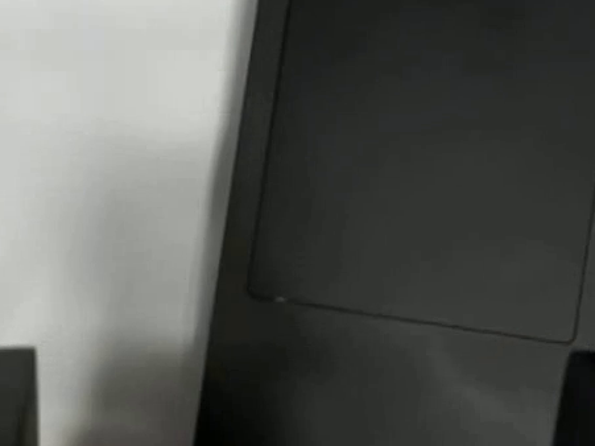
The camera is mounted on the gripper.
Give the depth of point 488,255 relative to the camera. -> approx. 27.7 centimeters
Point 570,327 closer than 10 centimeters to the lens? True or false? -> false
From this vantage point, how far off is point 162,238? -> approx. 27.5 centimeters
Between point 420,407 and point 488,255, what's the distance? -> approx. 4.5 centimeters
So how far away from us is point 479,71 in this picture? -> approx. 27.8 centimeters
how far away is point 420,407 from the camera in this shot -> approx. 27.4 centimeters
